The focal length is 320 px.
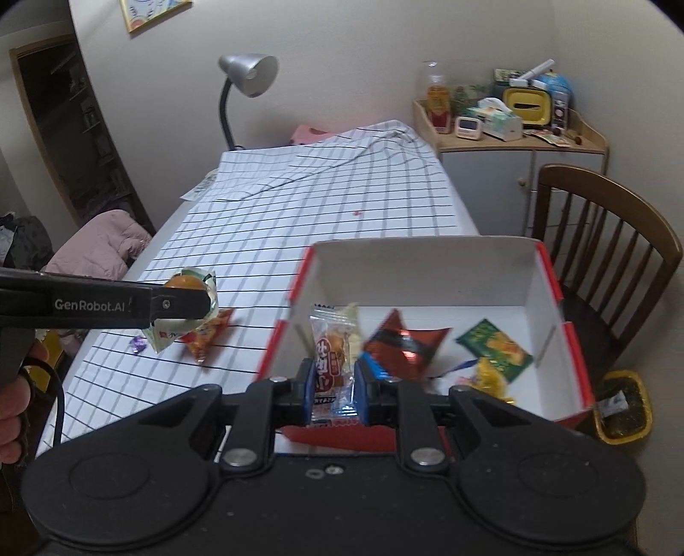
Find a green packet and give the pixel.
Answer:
[496, 348]

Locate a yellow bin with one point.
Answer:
(624, 406)

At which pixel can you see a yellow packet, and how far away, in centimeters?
(491, 378), 26.6 centimeters

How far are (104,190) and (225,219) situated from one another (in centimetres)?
333.1

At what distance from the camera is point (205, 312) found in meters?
0.17

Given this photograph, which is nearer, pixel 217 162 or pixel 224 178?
pixel 224 178

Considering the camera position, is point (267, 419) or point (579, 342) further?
point (579, 342)

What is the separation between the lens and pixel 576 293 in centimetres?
73.0

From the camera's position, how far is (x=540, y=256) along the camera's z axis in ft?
0.98

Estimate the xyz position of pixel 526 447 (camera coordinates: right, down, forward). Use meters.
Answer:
(0.041, 0.034, 0.054)

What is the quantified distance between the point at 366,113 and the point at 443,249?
2.863 ft

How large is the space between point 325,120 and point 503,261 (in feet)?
3.06

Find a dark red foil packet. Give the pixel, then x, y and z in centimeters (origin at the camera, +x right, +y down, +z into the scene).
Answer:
[402, 344], at (6.7, 5.3, 31.9)

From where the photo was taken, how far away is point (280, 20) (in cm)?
76.8

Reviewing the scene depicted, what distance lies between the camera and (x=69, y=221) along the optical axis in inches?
65.16

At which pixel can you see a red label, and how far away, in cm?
(327,357), 14.4 cm

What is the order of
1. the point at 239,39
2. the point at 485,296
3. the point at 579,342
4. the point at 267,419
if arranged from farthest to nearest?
the point at 239,39
the point at 579,342
the point at 485,296
the point at 267,419

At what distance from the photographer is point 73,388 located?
0.42 metres

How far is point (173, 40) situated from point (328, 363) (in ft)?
4.27

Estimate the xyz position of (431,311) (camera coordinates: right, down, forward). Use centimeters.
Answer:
(12.5, 2.5, 40.6)

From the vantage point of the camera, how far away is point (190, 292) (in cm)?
15.7

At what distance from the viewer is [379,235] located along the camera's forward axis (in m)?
0.56
